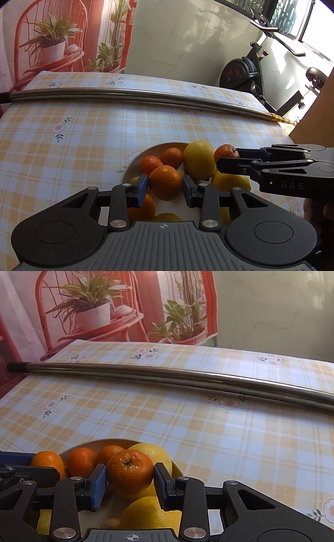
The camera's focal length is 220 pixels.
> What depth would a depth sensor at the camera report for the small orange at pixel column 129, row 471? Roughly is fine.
Approximately 5 inches
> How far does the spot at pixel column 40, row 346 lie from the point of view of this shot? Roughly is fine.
Approximately 27 inches
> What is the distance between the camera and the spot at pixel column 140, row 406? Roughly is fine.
Approximately 14 inches
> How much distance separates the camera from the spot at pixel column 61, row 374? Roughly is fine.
Approximately 19 inches
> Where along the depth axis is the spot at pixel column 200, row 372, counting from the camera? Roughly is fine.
Approximately 14 inches
